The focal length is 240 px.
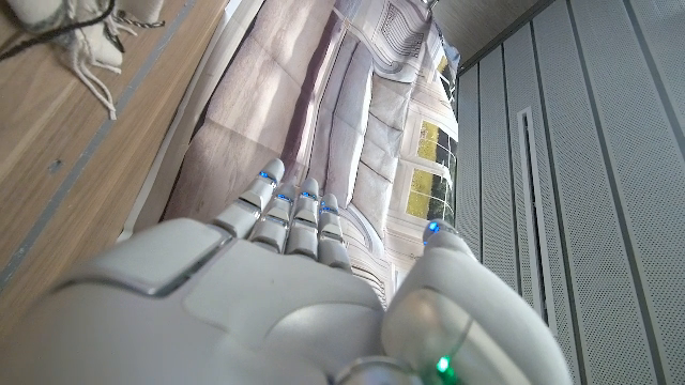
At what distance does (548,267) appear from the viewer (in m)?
1.12

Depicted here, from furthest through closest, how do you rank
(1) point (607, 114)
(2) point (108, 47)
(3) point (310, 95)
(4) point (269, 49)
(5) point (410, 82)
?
(1) point (607, 114) → (5) point (410, 82) → (3) point (310, 95) → (4) point (269, 49) → (2) point (108, 47)

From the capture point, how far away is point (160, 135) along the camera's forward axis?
1.447ft

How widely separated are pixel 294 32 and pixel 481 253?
1.42 meters

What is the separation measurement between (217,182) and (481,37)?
7.652 feet

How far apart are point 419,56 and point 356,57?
0.28 metres

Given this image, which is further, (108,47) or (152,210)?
(152,210)

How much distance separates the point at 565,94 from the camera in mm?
1322

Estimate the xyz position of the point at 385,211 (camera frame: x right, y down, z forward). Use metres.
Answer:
(0.150, 0.037, 0.745)

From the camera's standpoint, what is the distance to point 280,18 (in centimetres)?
63.0

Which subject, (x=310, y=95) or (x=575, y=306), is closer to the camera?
(x=310, y=95)

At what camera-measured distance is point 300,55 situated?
662mm

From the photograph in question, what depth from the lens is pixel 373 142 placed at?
30.75 inches

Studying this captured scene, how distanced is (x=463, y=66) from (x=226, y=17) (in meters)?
2.19

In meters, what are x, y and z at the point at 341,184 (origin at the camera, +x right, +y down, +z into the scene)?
(0.010, -0.033, 0.607)

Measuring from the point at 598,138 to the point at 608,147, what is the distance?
5.9 cm

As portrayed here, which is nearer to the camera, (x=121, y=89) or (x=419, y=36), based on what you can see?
(x=121, y=89)

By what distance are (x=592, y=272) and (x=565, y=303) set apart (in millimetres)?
160

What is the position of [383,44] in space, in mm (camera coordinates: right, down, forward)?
(169, -527, 879)

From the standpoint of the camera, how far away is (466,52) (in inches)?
79.91

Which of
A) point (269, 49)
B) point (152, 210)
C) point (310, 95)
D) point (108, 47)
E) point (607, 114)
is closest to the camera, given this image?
point (108, 47)

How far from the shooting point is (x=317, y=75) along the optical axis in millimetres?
691

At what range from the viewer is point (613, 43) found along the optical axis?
122.0 cm
